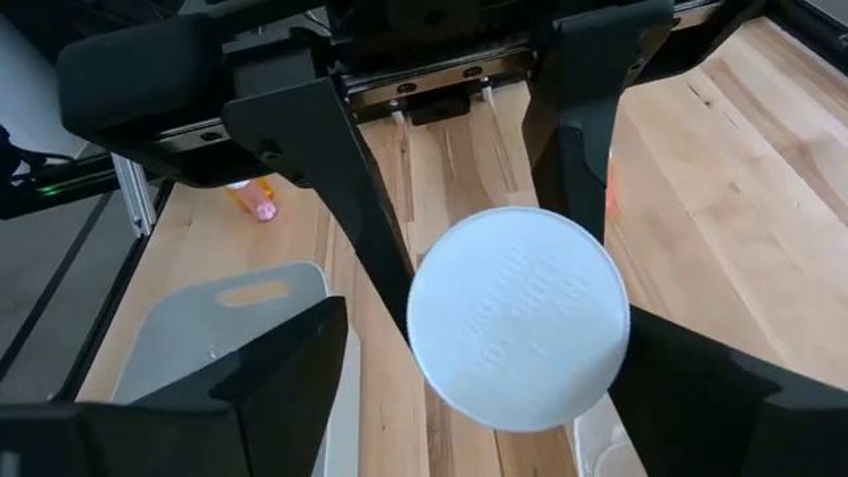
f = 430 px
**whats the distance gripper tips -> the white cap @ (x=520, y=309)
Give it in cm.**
around 2.6 cm

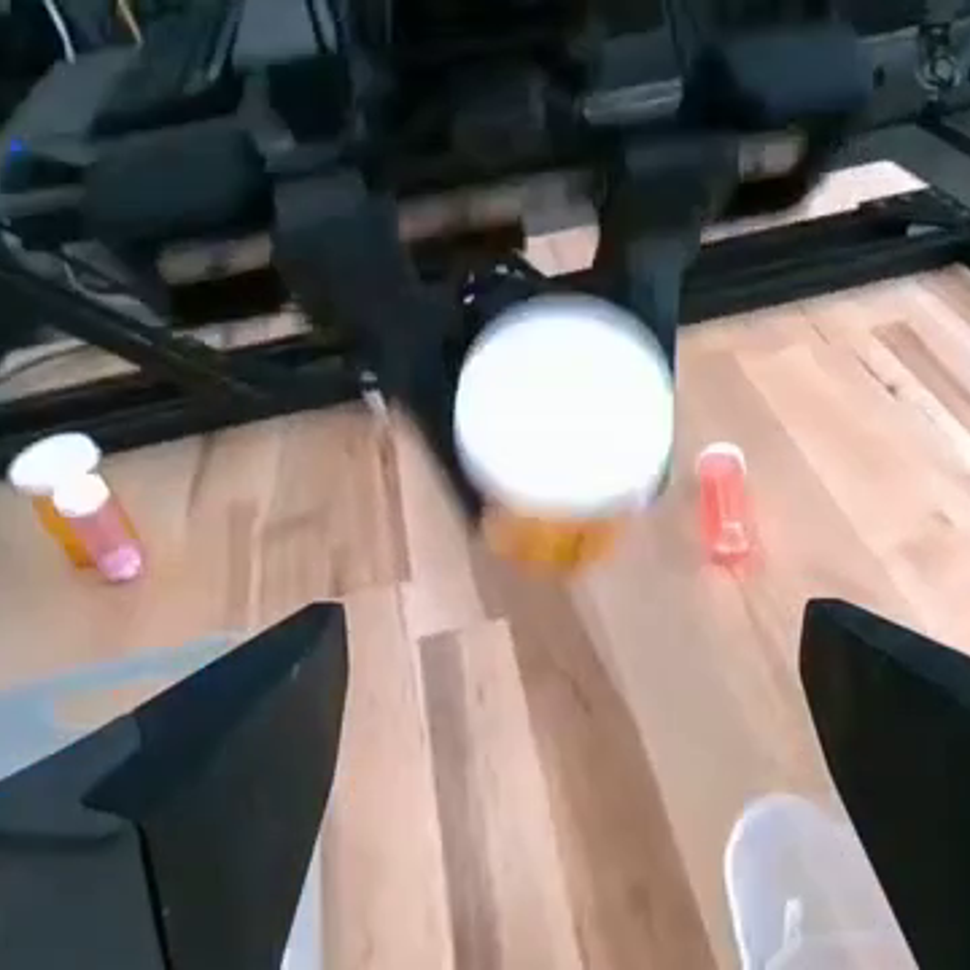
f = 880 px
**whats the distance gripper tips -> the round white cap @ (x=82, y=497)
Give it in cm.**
around 41.3 cm

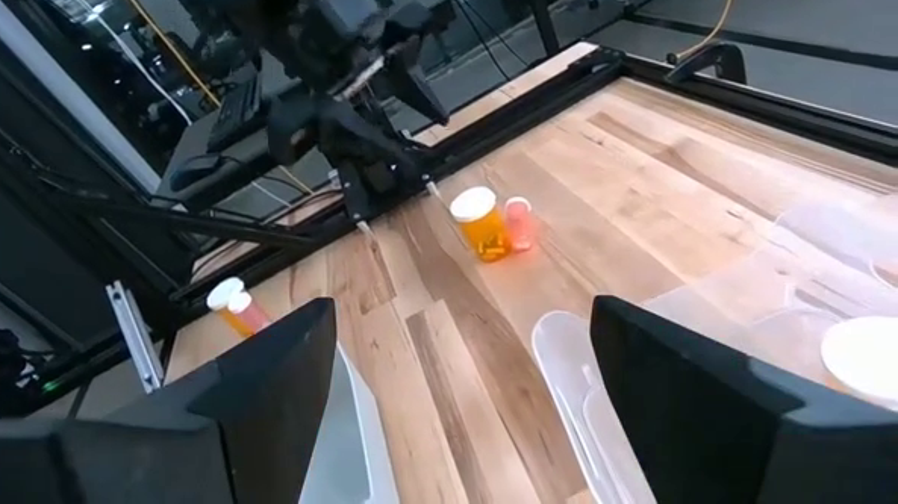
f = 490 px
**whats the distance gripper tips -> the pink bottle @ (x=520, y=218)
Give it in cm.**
around 41.4 cm

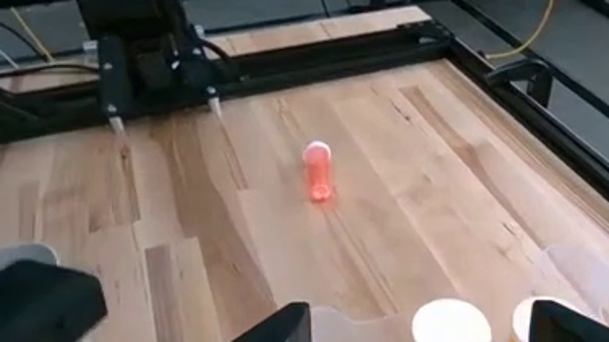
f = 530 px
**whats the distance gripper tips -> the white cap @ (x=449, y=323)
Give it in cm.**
around 19.9 cm

